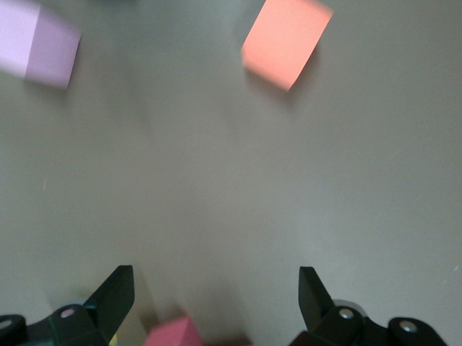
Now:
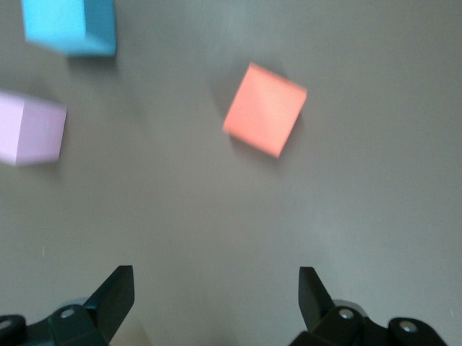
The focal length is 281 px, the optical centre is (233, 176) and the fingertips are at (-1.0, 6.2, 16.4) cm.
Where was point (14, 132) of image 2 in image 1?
[26, 40]
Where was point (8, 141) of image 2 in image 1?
[19, 49]
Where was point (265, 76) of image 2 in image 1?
out of view
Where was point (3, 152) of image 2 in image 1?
[12, 59]
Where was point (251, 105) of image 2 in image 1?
[271, 29]
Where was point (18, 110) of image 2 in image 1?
[32, 18]
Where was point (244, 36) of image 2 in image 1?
out of view
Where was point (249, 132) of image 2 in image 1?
[265, 61]
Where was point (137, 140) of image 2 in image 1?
[151, 70]
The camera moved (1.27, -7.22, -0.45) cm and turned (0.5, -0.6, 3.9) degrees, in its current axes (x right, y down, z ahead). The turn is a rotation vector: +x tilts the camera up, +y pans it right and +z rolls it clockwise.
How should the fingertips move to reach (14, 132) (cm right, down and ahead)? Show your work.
Match in image 1: (26, 40)
Lens distortion: small
Corrected for the turn = (26, 40) rotated by (-0.5, 0.6, -3.9) degrees = (23, 58)
Disparity in y = 58 - 132 = -74 px
Pixels from centre = 58 - 176 = -118 px
Depth = (focal length · move down - pixels from centre · move ahead) / disparity = (281 · (-7.22) - (-118) · (-0.45)) / (-74) = (-2028.82 - 53.1) / (-74) = -2081.92 / (-74) = 28.1 cm
Right of the camera ≈ -22.2 cm
Down from the camera ≈ -4.5 cm
Offset = (right, down, depth) - fingertips = (-22.2, -4.5, 28.1) - (-1.0, 6.2, 16.4) = (-21.2, -10.7, 11.7) cm
Between the fingers? no
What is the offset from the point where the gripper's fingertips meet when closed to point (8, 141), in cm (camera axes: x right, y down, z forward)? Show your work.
Match in image 1: (19, 49)
Lens distortion: small
Corrected for the turn = (19, 49) rotated by (-0.5, 0.6, -3.9) degrees = (16, 67)
Disparity in y = 67 - 141 = -74 px
Pixels from centre = 67 - 176 = -109 px
Depth = (focal length · move down - pixels from centre · move ahead) / disparity = (281 · (-7.22) - (-109) · (-0.45)) / (-74) = (-2028.82 - 49.05) / (-74) = -2077.87 / (-74) = 28.1 cm
Right of the camera ≈ -22.8 cm
Down from the camera ≈ -3.6 cm
Offset = (right, down, depth) - fingertips = (-22.8, -3.6, 28.1) - (-1.0, 6.2, 16.4) = (-21.8, -9.8, 11.7) cm
Between the fingers? no
